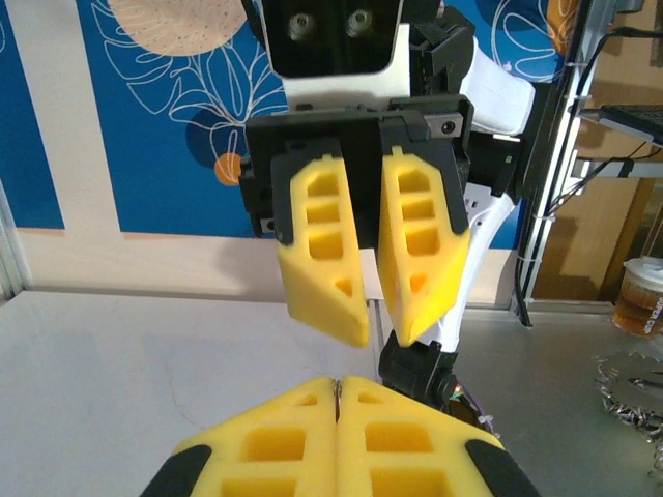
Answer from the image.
Pixel (306, 50) and the cup at pixel (642, 295) are 82.4 cm apart.
Relative to pixel (357, 300), the cup at pixel (642, 295) is further back by 59.8 cm.
Looking through the camera, pixel (156, 382) is about 60.7 cm away.
